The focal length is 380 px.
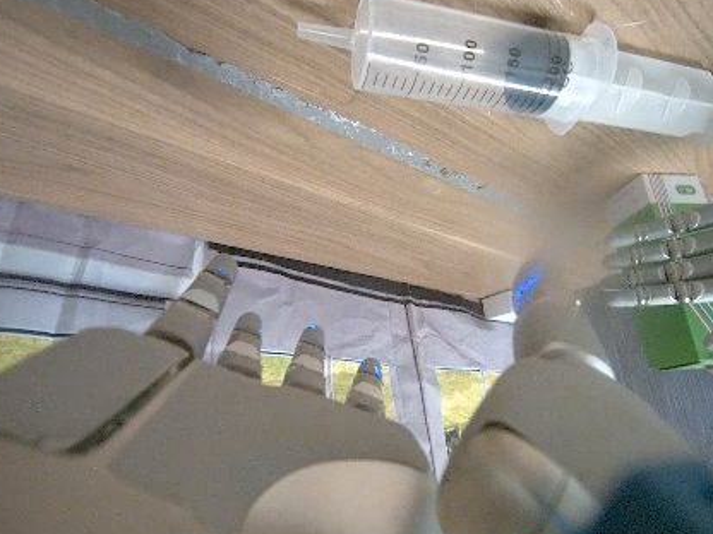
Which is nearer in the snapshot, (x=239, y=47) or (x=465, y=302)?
(x=239, y=47)

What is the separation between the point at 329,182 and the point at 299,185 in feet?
0.107

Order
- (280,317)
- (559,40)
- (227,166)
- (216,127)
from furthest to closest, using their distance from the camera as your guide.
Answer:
1. (280,317)
2. (227,166)
3. (216,127)
4. (559,40)

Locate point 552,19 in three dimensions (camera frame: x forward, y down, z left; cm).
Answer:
(26.2, -15.0, -13.0)

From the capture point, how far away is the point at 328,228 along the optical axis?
49.6cm

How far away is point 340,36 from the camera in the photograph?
25.7cm

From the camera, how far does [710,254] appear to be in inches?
12.58

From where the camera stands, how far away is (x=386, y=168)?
0.392 meters

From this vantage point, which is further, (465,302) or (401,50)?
(465,302)

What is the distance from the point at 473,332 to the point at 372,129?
0.518m

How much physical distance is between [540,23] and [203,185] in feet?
1.046

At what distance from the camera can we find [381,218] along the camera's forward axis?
480mm

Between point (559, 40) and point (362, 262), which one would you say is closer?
point (559, 40)

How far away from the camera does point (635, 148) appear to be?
1.275 ft

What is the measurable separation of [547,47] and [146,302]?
0.437 meters

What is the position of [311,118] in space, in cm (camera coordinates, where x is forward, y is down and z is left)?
(32.8, -11.2, 3.7)

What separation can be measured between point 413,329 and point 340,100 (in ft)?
1.433

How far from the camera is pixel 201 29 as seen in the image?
0.256 meters

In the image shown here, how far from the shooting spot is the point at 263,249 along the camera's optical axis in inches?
21.23

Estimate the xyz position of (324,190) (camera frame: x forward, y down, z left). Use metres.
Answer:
(0.422, -0.075, 0.034)

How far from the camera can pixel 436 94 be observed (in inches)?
9.76

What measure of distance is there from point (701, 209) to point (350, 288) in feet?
1.434

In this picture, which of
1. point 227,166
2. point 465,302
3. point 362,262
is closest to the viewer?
point 227,166
